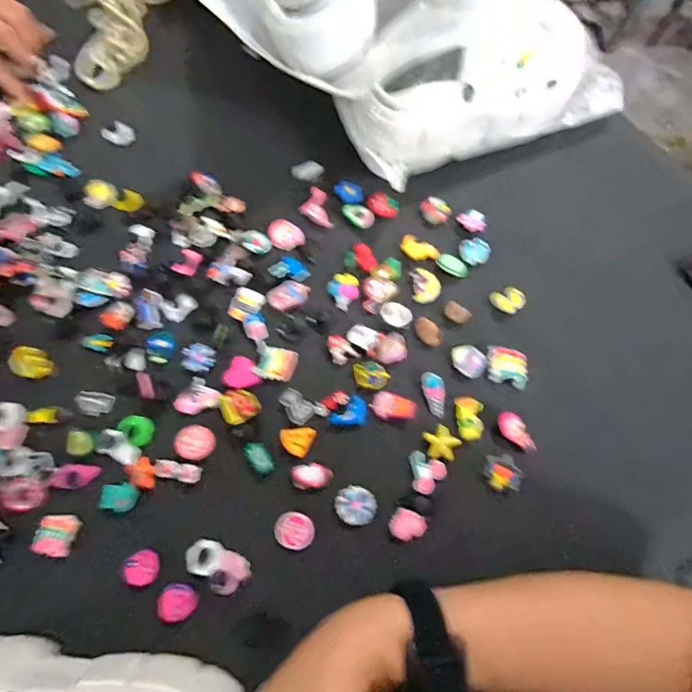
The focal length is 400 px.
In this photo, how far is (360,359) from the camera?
13.58 inches

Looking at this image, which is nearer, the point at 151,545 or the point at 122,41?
the point at 151,545

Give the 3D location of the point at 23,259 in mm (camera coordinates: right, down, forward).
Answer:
(-306, -82, 378)

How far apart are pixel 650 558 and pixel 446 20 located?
1.865ft

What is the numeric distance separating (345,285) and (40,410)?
11.14 inches

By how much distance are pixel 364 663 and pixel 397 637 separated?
23 millimetres

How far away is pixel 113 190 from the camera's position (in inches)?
16.05

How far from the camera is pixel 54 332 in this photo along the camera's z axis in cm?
35.8

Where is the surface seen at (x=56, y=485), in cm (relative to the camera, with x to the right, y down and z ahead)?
(-22.8, 11.0, 31.4)

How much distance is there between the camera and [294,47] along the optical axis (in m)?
0.342

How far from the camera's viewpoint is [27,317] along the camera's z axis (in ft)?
1.187

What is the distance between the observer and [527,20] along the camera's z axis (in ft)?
1.182

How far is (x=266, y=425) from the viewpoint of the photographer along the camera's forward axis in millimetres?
327

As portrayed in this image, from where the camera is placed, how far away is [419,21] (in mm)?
341

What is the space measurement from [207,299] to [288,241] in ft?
0.309

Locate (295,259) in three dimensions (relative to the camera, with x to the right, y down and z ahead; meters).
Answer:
(-0.048, -0.082, 0.380)

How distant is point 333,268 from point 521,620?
0.986 feet

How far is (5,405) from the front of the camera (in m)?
0.340

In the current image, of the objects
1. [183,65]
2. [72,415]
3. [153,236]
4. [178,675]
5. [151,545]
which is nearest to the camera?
[178,675]

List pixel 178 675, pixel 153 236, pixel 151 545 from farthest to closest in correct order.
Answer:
1. pixel 153 236
2. pixel 151 545
3. pixel 178 675

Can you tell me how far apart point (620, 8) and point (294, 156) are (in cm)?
188.0

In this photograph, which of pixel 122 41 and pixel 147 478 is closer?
pixel 147 478

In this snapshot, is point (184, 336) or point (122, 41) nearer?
point (184, 336)
